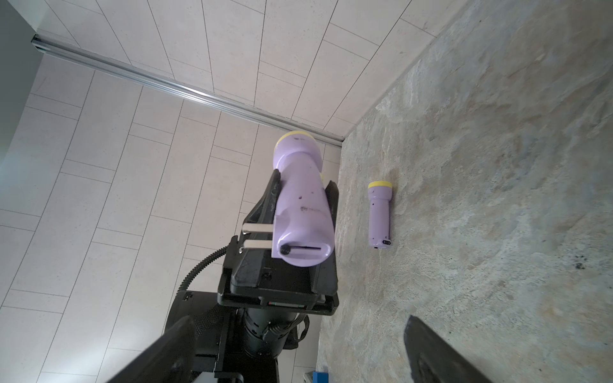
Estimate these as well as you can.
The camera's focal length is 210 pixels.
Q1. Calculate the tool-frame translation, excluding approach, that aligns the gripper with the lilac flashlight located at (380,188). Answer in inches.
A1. right 6.4 in / down 3.1 in

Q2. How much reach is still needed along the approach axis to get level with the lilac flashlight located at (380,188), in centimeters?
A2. 33.4 cm

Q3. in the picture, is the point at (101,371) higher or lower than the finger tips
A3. lower

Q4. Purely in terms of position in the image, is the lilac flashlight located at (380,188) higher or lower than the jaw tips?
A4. higher

